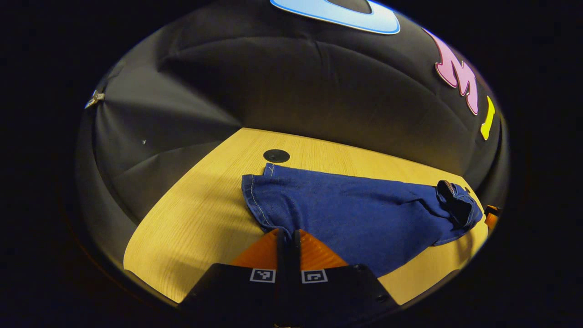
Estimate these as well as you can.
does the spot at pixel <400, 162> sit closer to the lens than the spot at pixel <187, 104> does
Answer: no
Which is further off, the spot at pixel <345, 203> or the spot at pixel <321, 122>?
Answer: the spot at pixel <321, 122>
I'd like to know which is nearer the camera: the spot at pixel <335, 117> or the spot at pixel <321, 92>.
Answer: the spot at pixel <321, 92>
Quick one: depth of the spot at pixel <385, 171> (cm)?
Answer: roughly 28.4 cm
